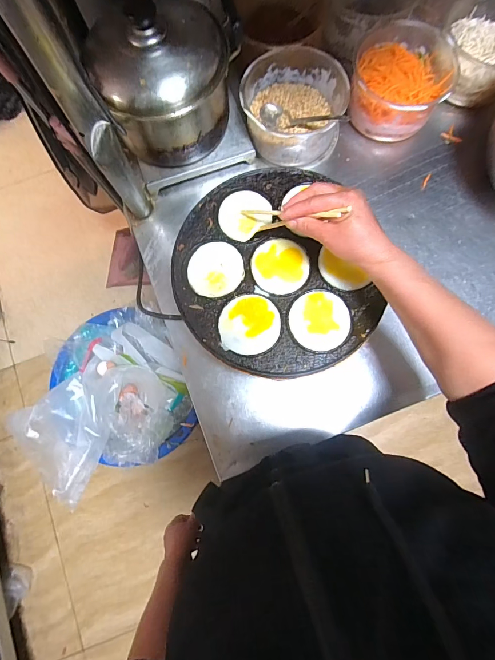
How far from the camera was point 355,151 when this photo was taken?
65.0cm

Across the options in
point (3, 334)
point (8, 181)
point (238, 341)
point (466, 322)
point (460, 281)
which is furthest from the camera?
point (8, 181)

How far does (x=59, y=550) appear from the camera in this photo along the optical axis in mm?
1257

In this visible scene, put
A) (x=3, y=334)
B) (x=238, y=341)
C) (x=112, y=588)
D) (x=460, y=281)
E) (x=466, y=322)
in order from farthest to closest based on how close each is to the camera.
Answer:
(x=3, y=334), (x=112, y=588), (x=460, y=281), (x=238, y=341), (x=466, y=322)

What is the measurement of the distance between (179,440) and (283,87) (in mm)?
825

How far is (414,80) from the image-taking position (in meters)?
0.602

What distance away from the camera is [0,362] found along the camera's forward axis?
1.412 metres

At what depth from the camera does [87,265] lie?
1.462 meters

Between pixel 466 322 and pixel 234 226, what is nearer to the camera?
pixel 466 322

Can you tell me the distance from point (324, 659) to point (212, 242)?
18.22 inches

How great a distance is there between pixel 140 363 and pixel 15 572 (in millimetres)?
1028

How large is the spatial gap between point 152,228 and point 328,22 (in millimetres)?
508

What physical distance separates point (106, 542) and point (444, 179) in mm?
1539

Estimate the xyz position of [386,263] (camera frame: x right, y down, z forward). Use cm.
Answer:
(15.4, -7.3, 37.6)

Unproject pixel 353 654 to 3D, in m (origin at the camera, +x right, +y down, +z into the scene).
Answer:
(0.057, 0.174, 0.181)

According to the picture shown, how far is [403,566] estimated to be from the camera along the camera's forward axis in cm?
20.5

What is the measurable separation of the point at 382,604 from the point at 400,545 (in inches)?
1.43

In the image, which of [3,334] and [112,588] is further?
[3,334]

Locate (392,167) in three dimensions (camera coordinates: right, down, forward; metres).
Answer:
(0.272, -0.305, 0.634)

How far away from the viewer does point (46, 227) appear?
5.004 feet

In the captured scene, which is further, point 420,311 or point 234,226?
point 234,226

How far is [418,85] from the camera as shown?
1.953ft

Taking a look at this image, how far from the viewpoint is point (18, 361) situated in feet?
4.606
